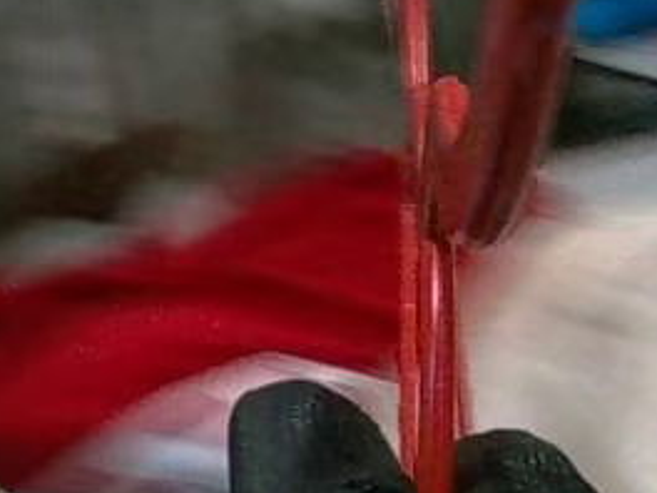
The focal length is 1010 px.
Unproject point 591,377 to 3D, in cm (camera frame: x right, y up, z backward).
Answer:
(8.0, -4.0, -30.0)

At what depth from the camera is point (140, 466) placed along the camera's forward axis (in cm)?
30.9

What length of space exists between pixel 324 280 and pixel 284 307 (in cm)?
2.4

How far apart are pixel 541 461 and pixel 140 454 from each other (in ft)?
0.799

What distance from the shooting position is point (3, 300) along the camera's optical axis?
1.174ft

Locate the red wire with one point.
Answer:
[421, 235]

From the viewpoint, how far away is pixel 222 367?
32.9 centimetres

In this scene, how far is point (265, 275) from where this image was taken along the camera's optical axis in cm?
38.8

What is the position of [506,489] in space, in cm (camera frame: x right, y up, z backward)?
(1.4, -1.9, -7.7)

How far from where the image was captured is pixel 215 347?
1.111 ft

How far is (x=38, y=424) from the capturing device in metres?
0.312

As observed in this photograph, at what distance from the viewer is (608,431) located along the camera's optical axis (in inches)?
10.58

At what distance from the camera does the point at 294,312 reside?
381 millimetres
